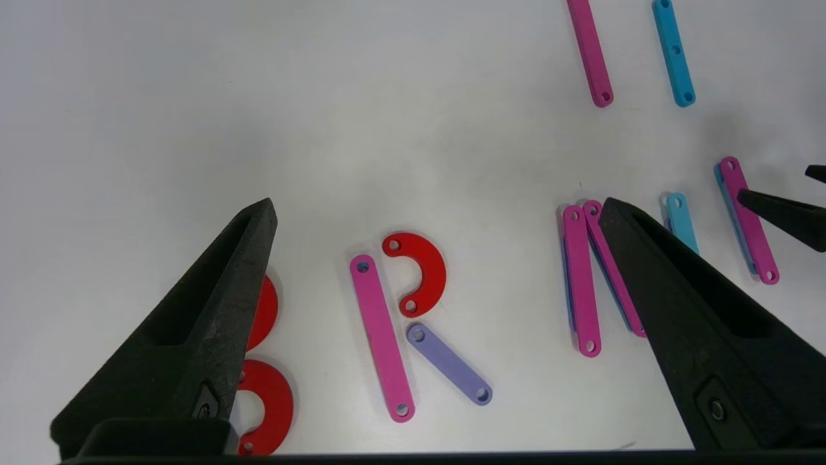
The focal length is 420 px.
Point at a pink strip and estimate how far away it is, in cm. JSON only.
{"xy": [362, 265], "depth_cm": 33.0}
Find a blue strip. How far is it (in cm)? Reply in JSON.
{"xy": [675, 42], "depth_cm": 41.7}
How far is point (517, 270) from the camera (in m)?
0.359
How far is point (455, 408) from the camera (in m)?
0.333
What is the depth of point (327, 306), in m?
0.325
